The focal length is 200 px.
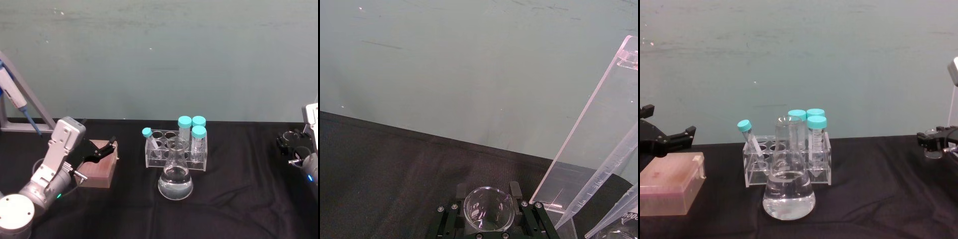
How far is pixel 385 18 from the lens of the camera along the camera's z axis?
55.4cm

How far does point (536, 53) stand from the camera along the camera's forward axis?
0.555 meters

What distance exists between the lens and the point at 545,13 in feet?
1.613

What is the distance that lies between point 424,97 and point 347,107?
324 millimetres

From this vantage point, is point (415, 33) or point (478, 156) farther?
point (415, 33)

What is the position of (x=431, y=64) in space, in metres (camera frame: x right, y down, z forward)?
(-0.147, -0.170, 0.621)

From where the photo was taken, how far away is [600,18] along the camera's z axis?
0.481m

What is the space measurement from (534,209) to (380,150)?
8.01 inches

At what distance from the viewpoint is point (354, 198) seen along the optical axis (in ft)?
0.661

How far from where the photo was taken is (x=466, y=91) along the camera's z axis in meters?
0.668

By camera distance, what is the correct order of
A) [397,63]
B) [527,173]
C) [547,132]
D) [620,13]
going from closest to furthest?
1. [527,173]
2. [620,13]
3. [397,63]
4. [547,132]

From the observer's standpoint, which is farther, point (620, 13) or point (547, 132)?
point (547, 132)

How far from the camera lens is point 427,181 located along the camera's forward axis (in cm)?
23.3

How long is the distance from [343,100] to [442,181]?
0.708 m

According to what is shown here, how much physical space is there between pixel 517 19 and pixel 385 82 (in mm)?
464

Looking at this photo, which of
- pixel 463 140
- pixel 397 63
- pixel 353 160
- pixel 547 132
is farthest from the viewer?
pixel 463 140

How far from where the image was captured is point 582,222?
0.228m

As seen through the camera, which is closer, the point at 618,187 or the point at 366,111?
the point at 618,187

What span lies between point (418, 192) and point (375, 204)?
42mm

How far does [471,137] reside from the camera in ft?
2.638

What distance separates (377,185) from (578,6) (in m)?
0.548

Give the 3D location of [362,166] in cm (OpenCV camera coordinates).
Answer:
(-13.6, 5.5, 23.2)

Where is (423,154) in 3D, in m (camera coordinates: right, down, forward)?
(-0.073, 0.046, 0.263)
